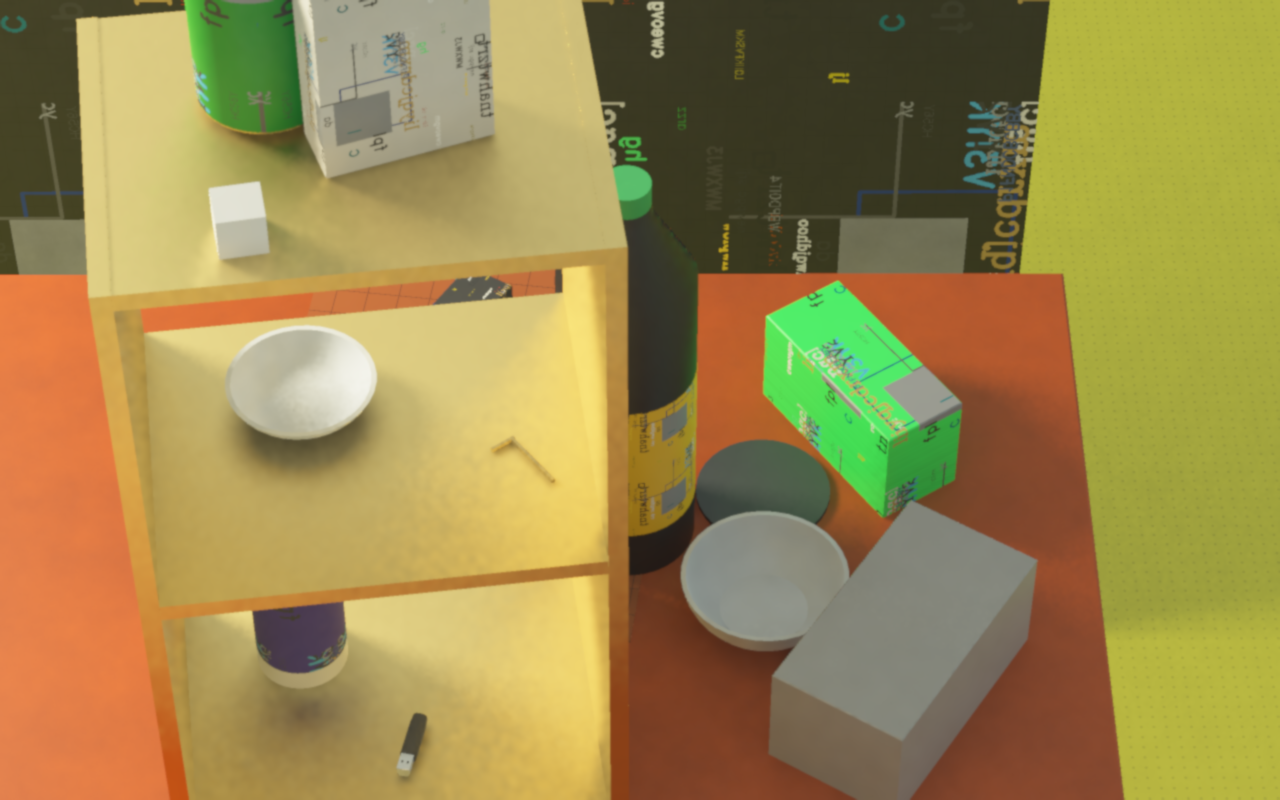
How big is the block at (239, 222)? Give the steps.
Physical span ≈ 3.5 cm
Opposite edges: (234, 185), (244, 255)
Span in pixels = sqrt((244 - 234)^2 + (255 - 185)^2) = 71 px
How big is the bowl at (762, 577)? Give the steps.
Physical span ≈ 9.2 cm
Opposite edges: (703, 531), (816, 619)
Span in pixels = sqrt((816 - 703)^2 + (619 - 531)^2) = 143 px
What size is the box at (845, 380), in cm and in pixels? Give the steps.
Physical span ≈ 15.9 cm
Opposite edges: (778, 310), (945, 484)
Span in pixels = sqrt((945 - 778)^2 + (484 - 310)^2) = 241 px
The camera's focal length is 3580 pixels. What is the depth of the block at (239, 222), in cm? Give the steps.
Distance from the camera = focal length * physical span / span in pixels = 3580 * 3.5 / 71 = 176.5 cm
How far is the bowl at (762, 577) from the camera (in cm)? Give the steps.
Distance from the camera = focal length * physical span / span in pixels = 3580 * 9.2 / 143 = 230.3 cm
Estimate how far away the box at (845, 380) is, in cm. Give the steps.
Distance from the camera = focal length * physical span / span in pixels = 3580 * 15.9 / 241 = 236.2 cm
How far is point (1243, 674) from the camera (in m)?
3.21
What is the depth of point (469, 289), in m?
2.43
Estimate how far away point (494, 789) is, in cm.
219.3
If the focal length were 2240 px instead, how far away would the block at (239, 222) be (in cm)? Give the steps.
Distance from the camera = focal length * physical span / span in pixels = 2240 * 3.5 / 71 = 110.4 cm
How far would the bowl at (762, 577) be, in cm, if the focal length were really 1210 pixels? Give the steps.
Distance from the camera = focal length * physical span / span in pixels = 1210 * 9.2 / 143 = 77.8 cm
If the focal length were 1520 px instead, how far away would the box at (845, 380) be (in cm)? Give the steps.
Distance from the camera = focal length * physical span / span in pixels = 1520 * 15.9 / 241 = 100.3 cm
